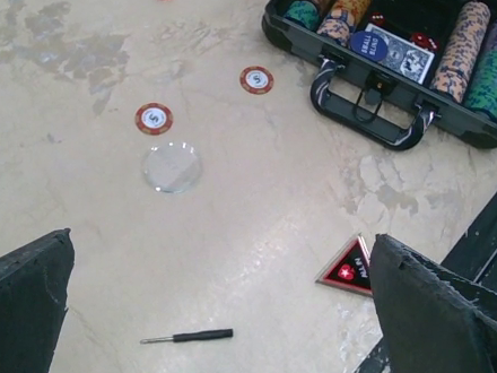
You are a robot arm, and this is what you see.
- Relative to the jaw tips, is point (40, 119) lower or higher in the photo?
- higher
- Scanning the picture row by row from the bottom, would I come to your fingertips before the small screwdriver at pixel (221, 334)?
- no
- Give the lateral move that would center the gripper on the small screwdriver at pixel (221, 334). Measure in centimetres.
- left 1.5 cm
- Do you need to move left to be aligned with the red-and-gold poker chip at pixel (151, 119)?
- yes
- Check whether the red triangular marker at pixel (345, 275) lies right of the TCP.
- yes
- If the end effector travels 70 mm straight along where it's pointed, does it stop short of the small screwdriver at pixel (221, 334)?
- yes
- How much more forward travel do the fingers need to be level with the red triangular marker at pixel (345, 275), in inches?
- 6.0 in
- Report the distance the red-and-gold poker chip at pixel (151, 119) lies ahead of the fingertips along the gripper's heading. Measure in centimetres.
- 30.6 cm
